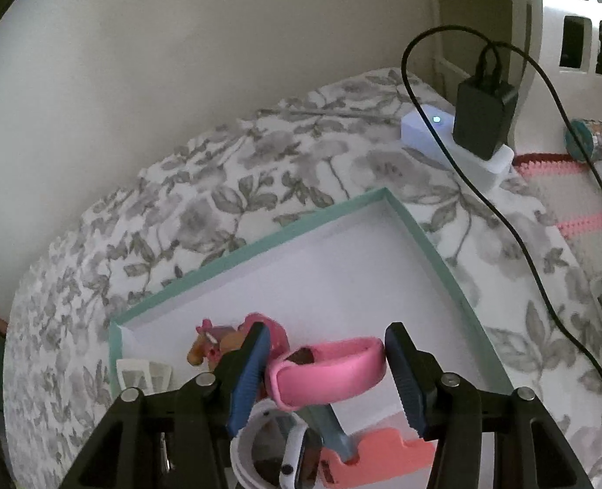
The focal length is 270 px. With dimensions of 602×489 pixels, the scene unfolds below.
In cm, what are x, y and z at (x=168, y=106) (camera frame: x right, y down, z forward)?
(-24.0, -24.5, 39.2)

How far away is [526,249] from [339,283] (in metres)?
0.154

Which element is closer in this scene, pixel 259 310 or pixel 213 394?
pixel 213 394

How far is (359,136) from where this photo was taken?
28.5 centimetres

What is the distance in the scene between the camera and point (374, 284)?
190mm

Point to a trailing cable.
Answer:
(516, 229)

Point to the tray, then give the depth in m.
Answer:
[442, 264], 0.155 m

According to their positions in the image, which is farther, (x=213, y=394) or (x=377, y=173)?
(x=377, y=173)

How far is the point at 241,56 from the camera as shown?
0.357m

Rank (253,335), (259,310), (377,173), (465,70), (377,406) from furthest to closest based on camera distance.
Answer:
(465,70) → (377,173) → (259,310) → (377,406) → (253,335)

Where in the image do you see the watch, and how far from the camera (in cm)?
(271,452), 13.9 cm

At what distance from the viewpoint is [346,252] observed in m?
0.210

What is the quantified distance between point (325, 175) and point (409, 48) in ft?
0.493

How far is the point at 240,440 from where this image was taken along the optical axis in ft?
0.396

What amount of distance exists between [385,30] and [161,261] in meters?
0.499

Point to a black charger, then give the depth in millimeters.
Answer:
(481, 124), 164 millimeters

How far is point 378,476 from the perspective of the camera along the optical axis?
105 mm

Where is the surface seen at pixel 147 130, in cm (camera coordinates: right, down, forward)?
(-28.9, -21.4, 41.2)

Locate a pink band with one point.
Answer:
[332,376]

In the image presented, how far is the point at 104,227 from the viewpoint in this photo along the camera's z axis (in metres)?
0.378

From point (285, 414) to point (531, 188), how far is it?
29.3 centimetres

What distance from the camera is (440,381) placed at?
0.218 ft
